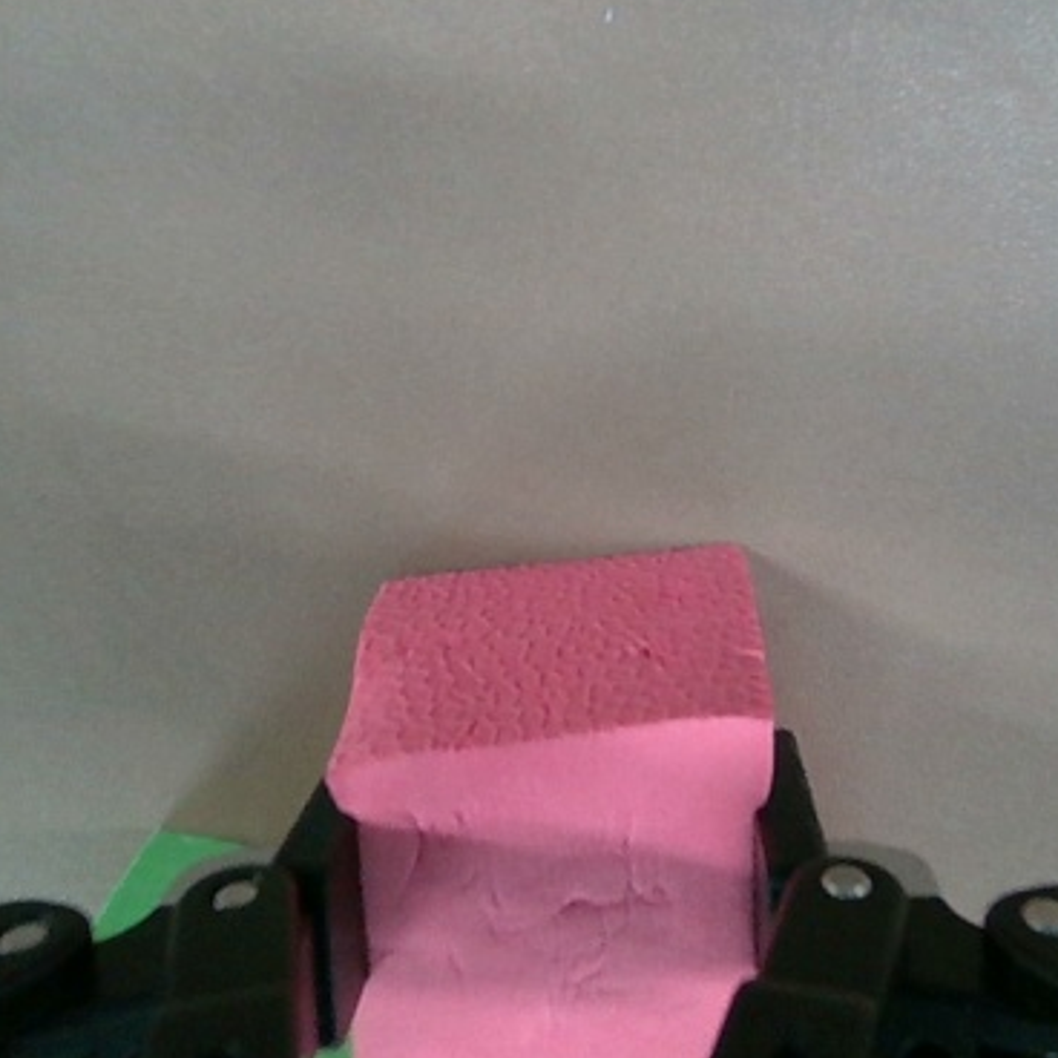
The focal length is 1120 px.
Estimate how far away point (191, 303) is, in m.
0.177
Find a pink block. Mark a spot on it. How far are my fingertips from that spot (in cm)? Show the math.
Where the fingertips would meet: pixel (568, 783), depth ≈ 16.4 cm
Pink block: pixel (550, 763), depth ≈ 13.1 cm
Ahead = object depth - fingertip depth = 13.1 - 16.4 = -3.3 cm
Right of the fingertips ≈ 0.0 cm
Down from the fingertips ≈ -1.4 cm
Total distance = sqrt(ahead^2 + right^2 + down^2) = sqrt((-3.3)^2 + 0.0^2 + (-1.4)^2) = 3.6 cm
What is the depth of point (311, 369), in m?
0.179
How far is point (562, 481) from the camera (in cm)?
18.2
